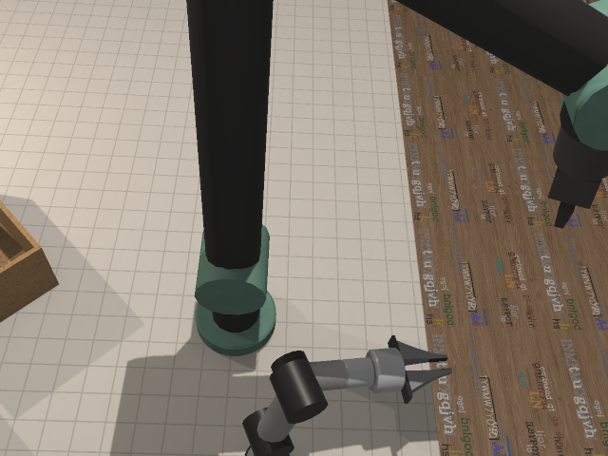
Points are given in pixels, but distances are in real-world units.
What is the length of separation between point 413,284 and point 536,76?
2.096 feet

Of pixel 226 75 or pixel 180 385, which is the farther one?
pixel 180 385

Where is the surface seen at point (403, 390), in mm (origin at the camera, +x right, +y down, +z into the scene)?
(147, 241, 938)

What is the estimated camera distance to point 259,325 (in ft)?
3.652

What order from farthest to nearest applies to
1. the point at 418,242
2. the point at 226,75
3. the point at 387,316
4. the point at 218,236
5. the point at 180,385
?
the point at 418,242
the point at 387,316
the point at 180,385
the point at 218,236
the point at 226,75

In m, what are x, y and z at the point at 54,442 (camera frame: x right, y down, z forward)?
(-0.396, 0.341, 1.009)

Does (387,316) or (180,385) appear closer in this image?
(180,385)

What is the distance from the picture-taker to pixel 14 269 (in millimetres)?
1064

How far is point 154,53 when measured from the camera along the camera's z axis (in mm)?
1575

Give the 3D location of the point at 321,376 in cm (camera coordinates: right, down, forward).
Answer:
(2.5, 21.2, 90.6)

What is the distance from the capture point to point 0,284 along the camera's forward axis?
1.063 m

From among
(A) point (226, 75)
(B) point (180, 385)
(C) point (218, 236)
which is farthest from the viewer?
(B) point (180, 385)

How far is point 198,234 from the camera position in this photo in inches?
49.70

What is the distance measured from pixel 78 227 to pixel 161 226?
0.534 feet

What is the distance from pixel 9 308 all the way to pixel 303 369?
61.6cm

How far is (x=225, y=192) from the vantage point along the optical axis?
2.597 ft

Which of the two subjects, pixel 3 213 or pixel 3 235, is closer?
pixel 3 213

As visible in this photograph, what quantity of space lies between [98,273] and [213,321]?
25.6 centimetres

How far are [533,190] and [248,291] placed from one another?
159.6cm

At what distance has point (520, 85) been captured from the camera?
101.77 inches

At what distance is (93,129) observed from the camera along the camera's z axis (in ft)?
4.631

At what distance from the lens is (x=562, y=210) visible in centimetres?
81.3

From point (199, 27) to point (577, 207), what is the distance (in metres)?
1.929
